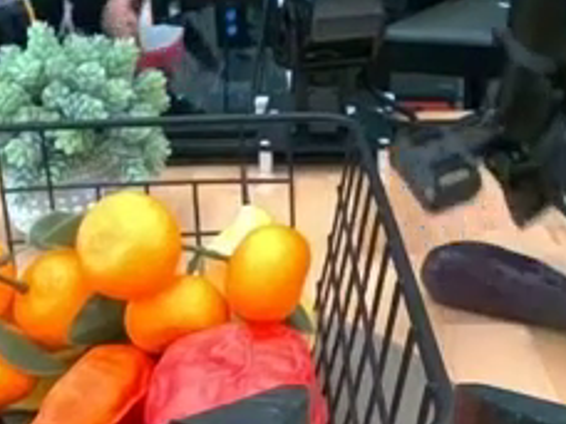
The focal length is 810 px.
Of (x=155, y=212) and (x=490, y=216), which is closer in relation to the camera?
(x=155, y=212)

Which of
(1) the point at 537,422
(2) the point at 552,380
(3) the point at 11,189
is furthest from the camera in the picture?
(3) the point at 11,189

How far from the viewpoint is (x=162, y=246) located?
33.8 cm

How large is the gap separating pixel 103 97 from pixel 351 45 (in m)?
0.25

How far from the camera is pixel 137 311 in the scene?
33.6 cm

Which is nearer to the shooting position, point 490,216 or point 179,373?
point 179,373

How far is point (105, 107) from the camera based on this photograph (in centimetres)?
53.2

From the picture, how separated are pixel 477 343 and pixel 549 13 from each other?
0.598 feet

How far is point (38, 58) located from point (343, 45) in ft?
0.86

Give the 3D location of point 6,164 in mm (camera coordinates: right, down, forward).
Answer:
(-180, -30, 534)

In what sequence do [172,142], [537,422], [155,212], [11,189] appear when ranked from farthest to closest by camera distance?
1. [172,142]
2. [11,189]
3. [155,212]
4. [537,422]

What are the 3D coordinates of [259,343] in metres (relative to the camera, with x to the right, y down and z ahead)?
(-0.009, 0.049, 0.299)

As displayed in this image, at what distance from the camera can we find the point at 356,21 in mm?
688

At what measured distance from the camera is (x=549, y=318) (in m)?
0.46

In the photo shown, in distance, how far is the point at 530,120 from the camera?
428mm

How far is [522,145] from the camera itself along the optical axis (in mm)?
442

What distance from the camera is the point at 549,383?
0.41 meters

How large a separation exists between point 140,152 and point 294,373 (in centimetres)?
29.7

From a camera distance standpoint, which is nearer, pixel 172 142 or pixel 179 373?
pixel 179 373

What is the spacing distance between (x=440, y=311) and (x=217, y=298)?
0.19m

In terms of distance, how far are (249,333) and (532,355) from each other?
0.664ft

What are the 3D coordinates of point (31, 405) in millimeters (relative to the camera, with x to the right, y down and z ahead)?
(-108, 84, 343)

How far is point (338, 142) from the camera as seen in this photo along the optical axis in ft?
2.37
